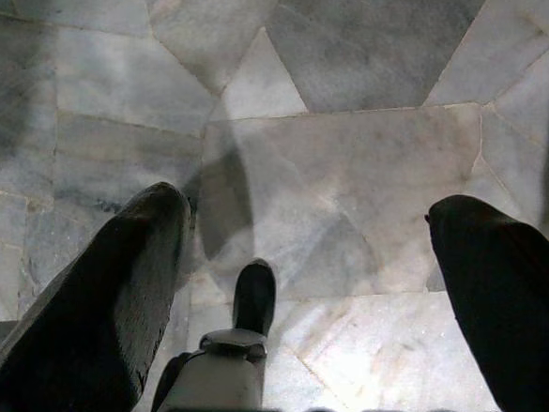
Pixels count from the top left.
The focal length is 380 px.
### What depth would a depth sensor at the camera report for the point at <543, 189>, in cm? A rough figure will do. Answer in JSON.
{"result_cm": 63}

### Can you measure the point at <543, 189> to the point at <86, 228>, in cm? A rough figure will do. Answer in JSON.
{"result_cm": 78}

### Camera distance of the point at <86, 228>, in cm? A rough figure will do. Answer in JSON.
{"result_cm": 66}

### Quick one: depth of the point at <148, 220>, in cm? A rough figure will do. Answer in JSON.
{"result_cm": 8}

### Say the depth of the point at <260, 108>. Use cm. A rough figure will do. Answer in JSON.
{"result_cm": 65}

